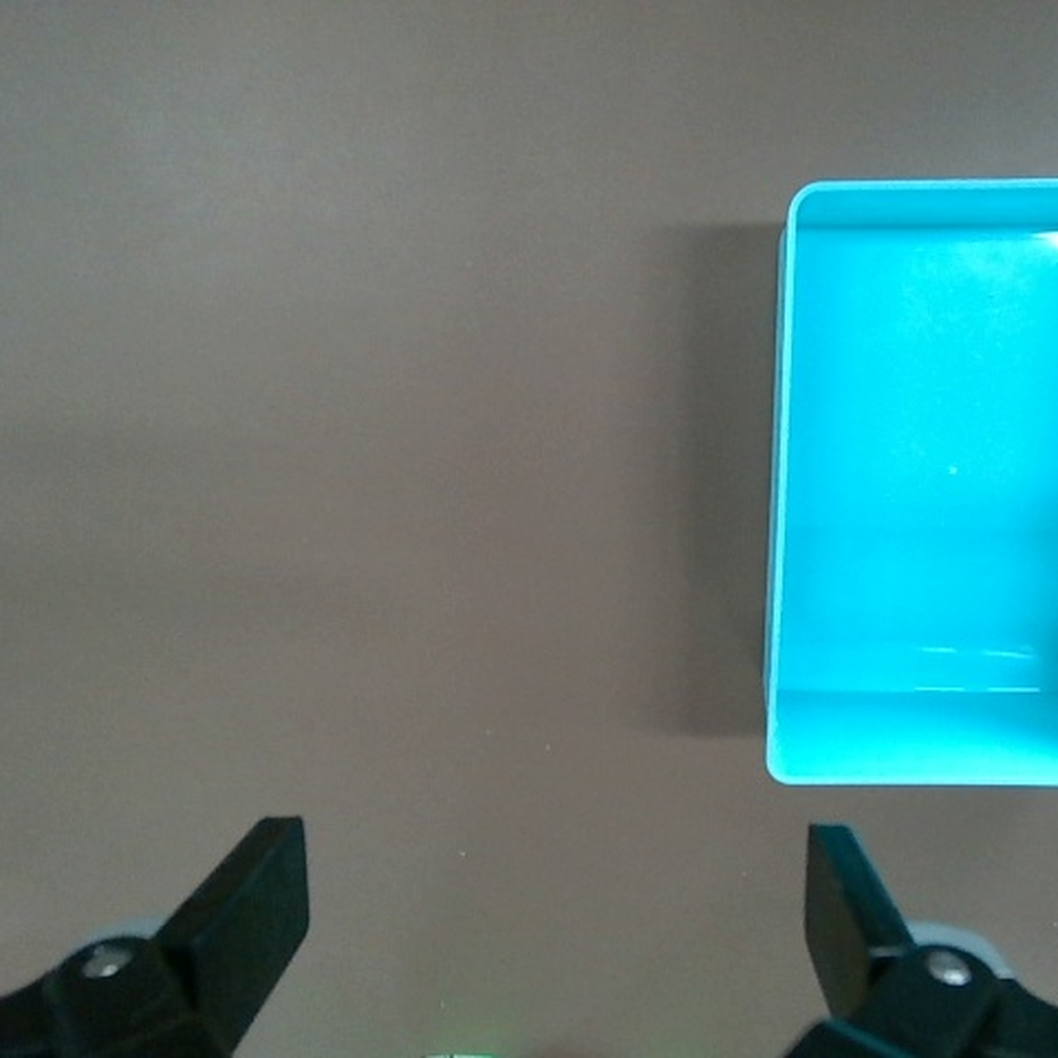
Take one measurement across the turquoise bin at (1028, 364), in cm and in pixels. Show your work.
Actual size ≈ 31.6 cm
Edge pixels: (1023, 783), (1045, 182)
Apparent size = √((1045 - 1023)² + (783 - 182)²) = 601 px
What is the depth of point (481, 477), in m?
0.549
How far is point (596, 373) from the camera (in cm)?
52.8
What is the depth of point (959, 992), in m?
0.099
